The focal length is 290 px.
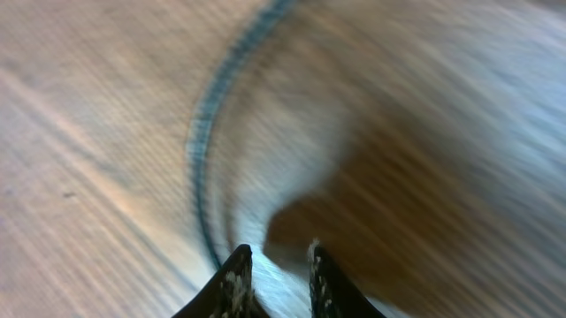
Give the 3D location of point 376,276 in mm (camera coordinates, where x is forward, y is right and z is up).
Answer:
(91, 30, -37)

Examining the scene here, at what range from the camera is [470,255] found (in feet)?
0.27

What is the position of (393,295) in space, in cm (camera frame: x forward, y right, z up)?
(9.0, 3.5, -4.3)

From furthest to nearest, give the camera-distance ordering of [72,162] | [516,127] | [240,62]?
[72,162], [240,62], [516,127]

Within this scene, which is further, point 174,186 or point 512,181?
point 174,186

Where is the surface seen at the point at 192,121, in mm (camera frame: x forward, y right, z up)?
(109, -35, 15)

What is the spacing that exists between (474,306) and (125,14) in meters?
0.16

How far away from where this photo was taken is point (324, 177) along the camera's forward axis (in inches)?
3.69

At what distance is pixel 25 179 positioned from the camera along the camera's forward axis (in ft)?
0.49

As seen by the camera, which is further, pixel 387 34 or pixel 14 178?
pixel 14 178

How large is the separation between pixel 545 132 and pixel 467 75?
24 mm

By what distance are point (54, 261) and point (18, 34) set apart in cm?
11.4

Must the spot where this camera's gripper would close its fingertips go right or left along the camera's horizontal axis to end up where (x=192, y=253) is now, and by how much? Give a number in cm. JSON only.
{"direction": "left", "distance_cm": 3.6}

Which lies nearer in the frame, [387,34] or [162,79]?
[387,34]

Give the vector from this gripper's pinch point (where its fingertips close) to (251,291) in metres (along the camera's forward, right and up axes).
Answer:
(0.013, -0.011, -0.016)

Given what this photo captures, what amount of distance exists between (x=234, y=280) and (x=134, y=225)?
7.7 cm

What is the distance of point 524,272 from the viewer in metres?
0.08

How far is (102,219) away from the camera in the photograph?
132mm

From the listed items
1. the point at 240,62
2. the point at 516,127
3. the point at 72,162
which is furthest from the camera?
the point at 72,162

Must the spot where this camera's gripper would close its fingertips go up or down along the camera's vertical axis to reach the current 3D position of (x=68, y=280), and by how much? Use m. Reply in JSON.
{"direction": "down", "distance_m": 0.028}

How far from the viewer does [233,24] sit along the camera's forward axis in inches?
3.88

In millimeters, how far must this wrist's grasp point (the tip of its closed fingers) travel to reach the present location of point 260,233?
13

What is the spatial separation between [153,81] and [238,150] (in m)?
0.05

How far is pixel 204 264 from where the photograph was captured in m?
0.11

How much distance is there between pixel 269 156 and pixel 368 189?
1.37 inches

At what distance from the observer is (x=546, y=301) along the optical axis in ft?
0.25

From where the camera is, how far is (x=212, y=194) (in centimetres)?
11.0
